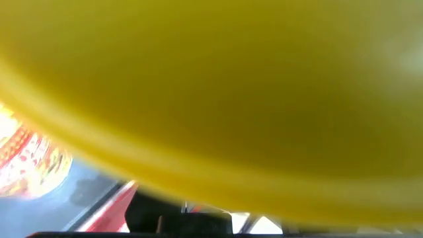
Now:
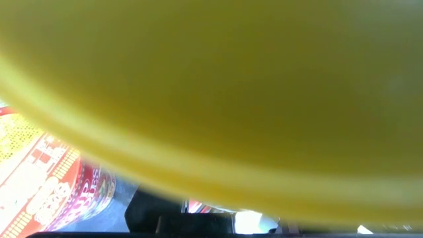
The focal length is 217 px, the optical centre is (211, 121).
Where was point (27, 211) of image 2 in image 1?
out of view
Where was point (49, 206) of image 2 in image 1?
out of view
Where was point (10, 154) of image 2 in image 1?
out of view
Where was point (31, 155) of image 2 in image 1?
out of view
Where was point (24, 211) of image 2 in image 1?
out of view
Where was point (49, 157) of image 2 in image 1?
out of view
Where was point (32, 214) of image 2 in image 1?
out of view
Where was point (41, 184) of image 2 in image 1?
out of view
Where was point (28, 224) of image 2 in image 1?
out of view
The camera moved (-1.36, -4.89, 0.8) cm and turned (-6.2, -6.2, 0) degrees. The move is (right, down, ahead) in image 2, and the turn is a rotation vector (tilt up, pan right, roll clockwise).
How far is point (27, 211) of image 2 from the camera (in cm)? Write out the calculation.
In image 1: out of view, so can't triangulate
Estimated depth ≈ 12.6 cm
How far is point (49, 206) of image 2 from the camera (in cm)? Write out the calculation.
In image 1: out of view, so can't triangulate
Estimated depth ≈ 12.7 cm
